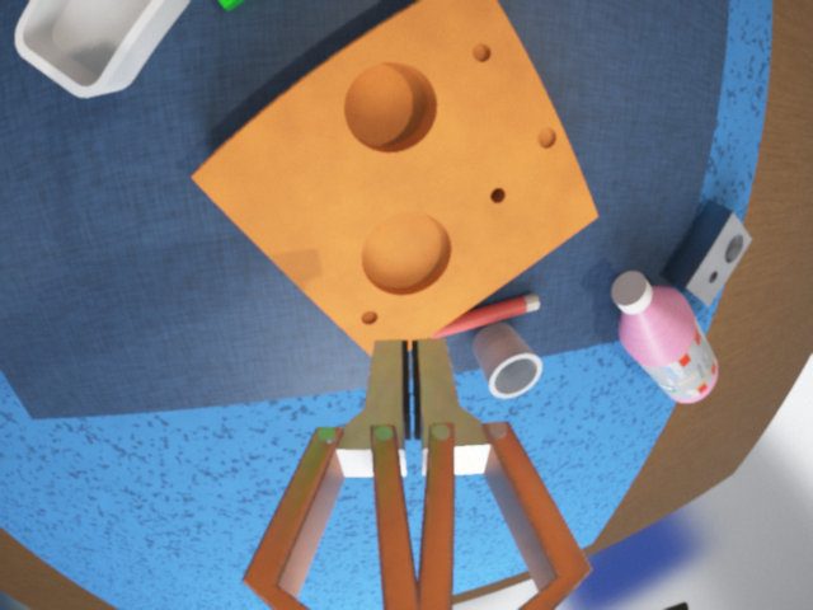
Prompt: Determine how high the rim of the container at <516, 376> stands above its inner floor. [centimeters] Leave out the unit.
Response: 4.0

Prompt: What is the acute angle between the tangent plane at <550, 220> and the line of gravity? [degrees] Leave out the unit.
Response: 90

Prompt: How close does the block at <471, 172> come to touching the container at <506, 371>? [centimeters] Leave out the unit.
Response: 5.6

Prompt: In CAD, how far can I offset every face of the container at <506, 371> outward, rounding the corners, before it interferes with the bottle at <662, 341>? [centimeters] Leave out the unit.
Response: 7.4

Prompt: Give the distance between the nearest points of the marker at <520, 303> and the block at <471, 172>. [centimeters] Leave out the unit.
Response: 1.3

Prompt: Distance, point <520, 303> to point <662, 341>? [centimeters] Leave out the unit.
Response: 12.4

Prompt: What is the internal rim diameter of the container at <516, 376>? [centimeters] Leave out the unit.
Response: 3.4

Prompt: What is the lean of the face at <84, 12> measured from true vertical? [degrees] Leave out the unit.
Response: 90

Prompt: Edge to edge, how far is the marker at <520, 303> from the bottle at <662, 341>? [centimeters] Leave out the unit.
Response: 5.8

